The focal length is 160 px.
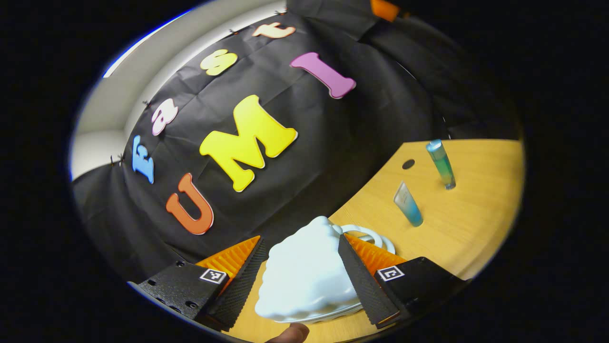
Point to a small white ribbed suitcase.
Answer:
(304, 276)

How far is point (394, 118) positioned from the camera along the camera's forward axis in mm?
519

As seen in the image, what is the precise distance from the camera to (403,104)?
0.48 metres

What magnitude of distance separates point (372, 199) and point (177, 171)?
2.800ft

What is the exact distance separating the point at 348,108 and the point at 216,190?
2.117 feet

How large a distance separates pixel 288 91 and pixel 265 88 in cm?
9.7

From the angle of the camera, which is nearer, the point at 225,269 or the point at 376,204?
the point at 225,269

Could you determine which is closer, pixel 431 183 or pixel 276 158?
pixel 431 183

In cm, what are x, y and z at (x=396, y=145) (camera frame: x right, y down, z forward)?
(39.8, -13.5, 55.2)

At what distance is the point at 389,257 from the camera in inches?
3.16

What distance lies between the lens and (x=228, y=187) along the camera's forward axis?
1.777 feet

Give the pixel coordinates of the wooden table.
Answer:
[476, 224]

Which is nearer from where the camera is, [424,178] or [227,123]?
[424,178]

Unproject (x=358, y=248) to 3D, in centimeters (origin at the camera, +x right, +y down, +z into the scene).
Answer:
(4.6, 7.1, 10.4)

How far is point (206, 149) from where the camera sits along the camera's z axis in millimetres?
519

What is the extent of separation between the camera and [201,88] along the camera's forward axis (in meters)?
0.49

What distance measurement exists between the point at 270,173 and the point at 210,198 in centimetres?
30.1

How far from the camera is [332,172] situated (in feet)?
1.81

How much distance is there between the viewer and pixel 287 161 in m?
0.54
